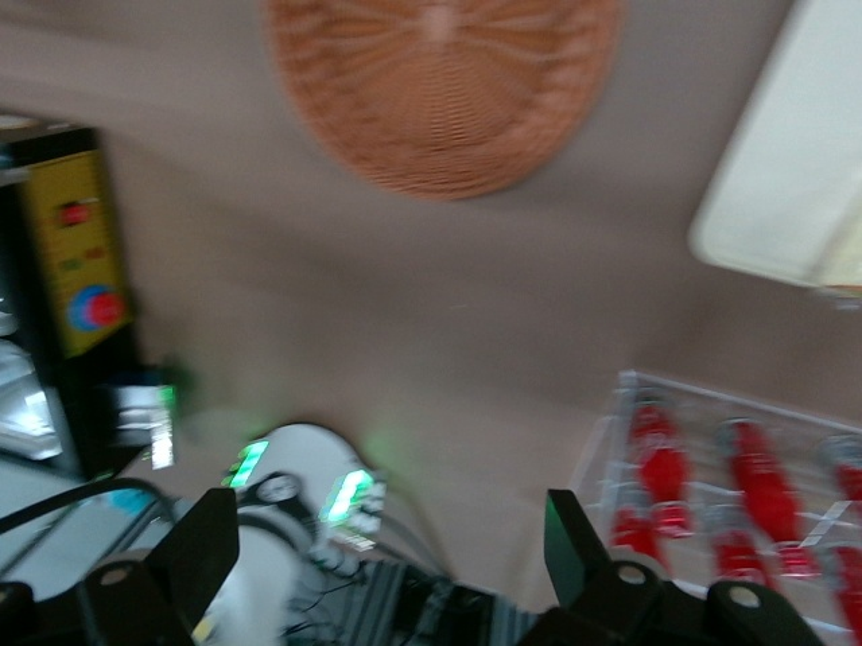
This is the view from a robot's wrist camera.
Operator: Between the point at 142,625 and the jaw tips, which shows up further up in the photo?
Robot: the jaw tips
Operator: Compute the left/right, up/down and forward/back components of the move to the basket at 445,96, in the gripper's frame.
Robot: right: 0.024m, then up: 0.215m, then forward: 0.368m
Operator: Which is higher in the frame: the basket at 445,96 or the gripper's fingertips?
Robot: the basket at 445,96
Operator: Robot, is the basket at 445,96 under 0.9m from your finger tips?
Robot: yes
